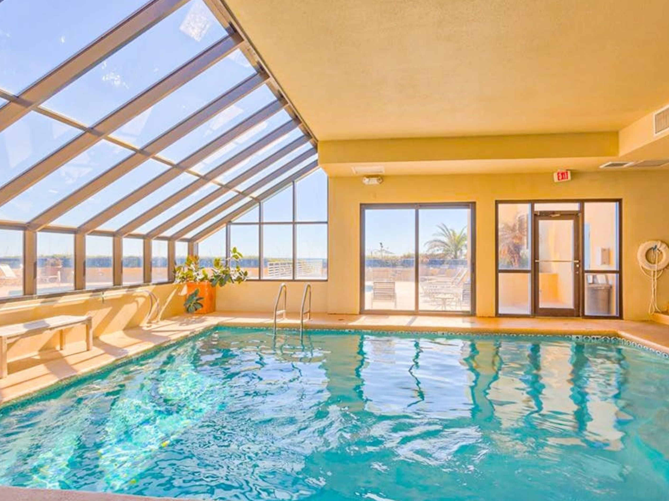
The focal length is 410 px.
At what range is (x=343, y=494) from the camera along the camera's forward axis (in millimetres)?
2595

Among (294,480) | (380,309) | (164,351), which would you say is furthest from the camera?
(380,309)

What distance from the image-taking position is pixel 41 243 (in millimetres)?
5576

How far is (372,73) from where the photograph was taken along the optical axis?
14.4ft

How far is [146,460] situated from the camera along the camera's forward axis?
296cm

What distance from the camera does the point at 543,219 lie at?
774 centimetres

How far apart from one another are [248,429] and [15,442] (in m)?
1.70

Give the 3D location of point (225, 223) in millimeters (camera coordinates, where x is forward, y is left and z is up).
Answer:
(9336, 2422, 600)

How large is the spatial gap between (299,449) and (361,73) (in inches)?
145

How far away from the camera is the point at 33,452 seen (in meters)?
3.04

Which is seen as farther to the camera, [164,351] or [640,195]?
[640,195]

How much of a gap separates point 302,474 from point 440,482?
918mm

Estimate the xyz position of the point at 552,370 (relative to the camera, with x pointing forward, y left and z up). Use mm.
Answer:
(4904, -2636, -1451)

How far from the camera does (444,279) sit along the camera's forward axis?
26.6 feet

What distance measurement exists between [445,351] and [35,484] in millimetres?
4675

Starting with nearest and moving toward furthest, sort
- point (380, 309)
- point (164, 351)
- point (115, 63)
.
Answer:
point (115, 63) < point (164, 351) < point (380, 309)

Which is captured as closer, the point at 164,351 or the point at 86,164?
the point at 86,164

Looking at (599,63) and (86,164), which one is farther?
(86,164)

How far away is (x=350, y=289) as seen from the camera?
8259 mm

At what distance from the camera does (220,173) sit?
23.0ft

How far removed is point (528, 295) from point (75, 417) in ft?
23.9

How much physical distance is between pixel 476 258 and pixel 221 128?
16.8 feet

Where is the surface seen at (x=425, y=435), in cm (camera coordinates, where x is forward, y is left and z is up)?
(332, -74, -149)
